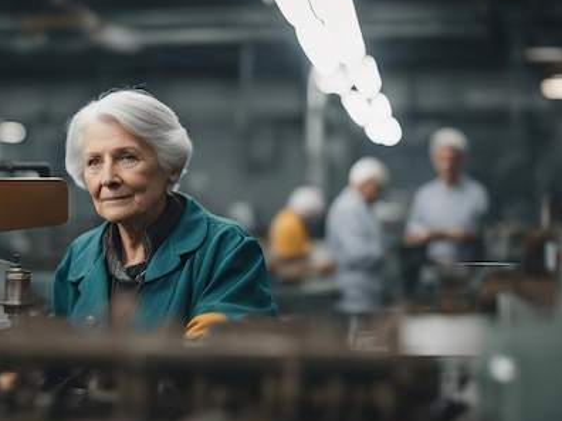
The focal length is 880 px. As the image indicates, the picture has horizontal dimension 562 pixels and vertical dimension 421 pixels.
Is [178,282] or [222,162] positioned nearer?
[178,282]

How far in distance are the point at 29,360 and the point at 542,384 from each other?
738 millimetres

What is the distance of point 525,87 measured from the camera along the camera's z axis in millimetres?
8757

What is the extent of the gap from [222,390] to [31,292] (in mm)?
934

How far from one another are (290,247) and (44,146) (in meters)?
4.58

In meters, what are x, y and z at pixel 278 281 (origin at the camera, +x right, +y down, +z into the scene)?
(-0.02, 0.54, 6.70)

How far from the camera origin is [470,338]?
1579mm

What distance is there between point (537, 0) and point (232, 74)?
12.2 ft

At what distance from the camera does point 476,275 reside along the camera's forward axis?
2118 mm

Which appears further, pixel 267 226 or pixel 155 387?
pixel 267 226

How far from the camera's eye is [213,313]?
77.7 inches

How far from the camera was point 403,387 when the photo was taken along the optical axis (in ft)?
4.31

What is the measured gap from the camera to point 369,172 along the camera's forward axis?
568 centimetres

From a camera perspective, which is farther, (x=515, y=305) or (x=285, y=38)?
(x=285, y=38)

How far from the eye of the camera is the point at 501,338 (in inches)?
48.3

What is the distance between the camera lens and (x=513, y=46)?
28.6 ft

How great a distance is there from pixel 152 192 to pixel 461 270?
2.77ft

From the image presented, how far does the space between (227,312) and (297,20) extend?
1212 mm

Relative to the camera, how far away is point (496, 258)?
22.1 feet

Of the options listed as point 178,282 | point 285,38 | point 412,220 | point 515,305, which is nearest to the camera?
point 515,305

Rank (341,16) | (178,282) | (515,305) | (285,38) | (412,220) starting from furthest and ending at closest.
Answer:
(285,38)
(412,220)
(341,16)
(178,282)
(515,305)

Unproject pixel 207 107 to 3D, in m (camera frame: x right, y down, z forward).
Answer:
(-0.84, -1.19, 10.09)

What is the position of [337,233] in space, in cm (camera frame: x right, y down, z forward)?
(36, 15, 573)
